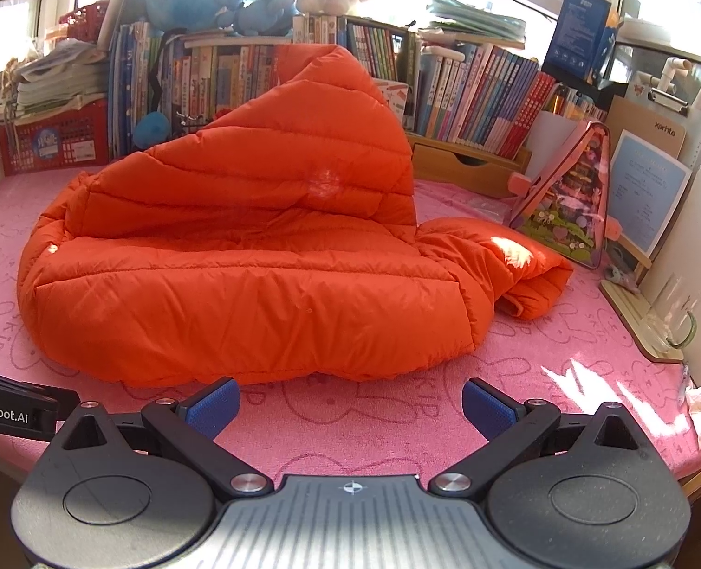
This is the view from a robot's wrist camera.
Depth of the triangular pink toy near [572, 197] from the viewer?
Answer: 475 millimetres
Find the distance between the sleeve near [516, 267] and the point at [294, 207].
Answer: 246 millimetres
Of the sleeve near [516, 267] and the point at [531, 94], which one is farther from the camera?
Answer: the point at [531, 94]
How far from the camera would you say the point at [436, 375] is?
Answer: 283 millimetres
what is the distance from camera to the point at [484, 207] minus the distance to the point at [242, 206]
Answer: 270 millimetres
